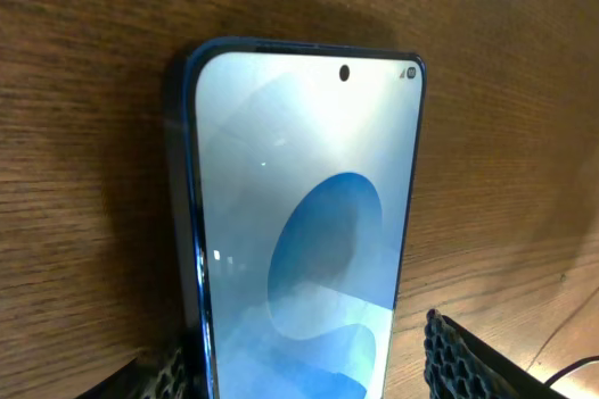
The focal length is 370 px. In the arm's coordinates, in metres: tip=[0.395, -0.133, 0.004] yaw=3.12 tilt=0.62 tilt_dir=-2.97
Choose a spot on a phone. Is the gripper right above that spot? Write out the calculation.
Phone: at (296, 171)
Going straight down, the gripper lands at: (309, 328)
Gap right in the image ~ -0.004 m
Gap up in the image ~ 0.044 m
Image right, in the arm's axes = (cos(yaw), sin(yaw)) = (cos(3.12), sin(3.12)) = (-1.000, 0.022)
Image up, in the arm's axes = (-sin(yaw), cos(yaw)) = (-0.022, -1.000)
Move = gap right * image right + gap up * image up = -0.004 * (-1.000, 0.022) + 0.044 * (-0.022, -1.000) = (0.003, -0.044) m
New position = tip + move = (0.395, -0.133) + (0.003, -0.044) = (0.398, -0.177) m
Length of the move = sqrt(0.003**2 + (-0.044)**2) = 0.044 m
Lined up (within 0.02 m)? 0.044 >= 0.02, so no
